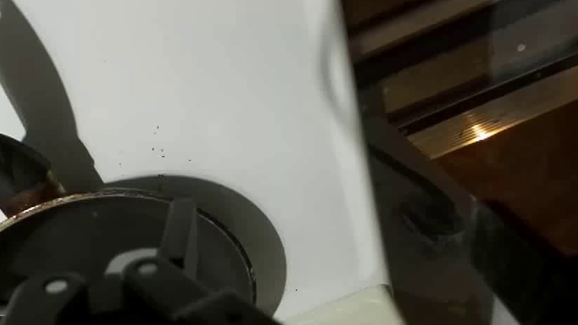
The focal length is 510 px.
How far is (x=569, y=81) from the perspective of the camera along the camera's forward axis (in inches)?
56.86

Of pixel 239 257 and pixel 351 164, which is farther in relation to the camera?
pixel 351 164

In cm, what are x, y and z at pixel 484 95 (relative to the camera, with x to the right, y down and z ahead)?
(51.5, -17.8, 142.1)

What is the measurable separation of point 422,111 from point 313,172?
1107 millimetres

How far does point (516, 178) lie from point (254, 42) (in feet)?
4.70

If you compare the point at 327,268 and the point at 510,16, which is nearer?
the point at 327,268

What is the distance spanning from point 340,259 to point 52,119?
0.25 m

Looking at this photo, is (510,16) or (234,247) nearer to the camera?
(234,247)

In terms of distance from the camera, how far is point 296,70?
33.7 cm

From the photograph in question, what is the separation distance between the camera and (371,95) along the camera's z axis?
4.445 ft

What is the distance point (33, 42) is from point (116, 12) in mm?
50

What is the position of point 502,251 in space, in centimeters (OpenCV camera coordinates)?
(5.8, 2.4, 14.8)

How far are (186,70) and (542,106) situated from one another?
1368mm

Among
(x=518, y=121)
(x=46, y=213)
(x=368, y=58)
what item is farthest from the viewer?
(x=518, y=121)

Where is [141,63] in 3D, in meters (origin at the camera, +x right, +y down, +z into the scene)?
(-0.090, -0.060, 0.304)

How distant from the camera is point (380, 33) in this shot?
1294 mm

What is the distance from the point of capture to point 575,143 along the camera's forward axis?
1565 millimetres

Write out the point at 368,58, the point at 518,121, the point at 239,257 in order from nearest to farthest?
the point at 239,257
the point at 368,58
the point at 518,121

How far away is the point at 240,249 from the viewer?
1.143 feet

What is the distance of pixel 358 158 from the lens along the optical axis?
15.24 inches

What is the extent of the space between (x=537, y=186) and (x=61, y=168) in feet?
5.14

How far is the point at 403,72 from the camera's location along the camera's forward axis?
1.35 meters

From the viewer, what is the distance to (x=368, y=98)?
1357mm
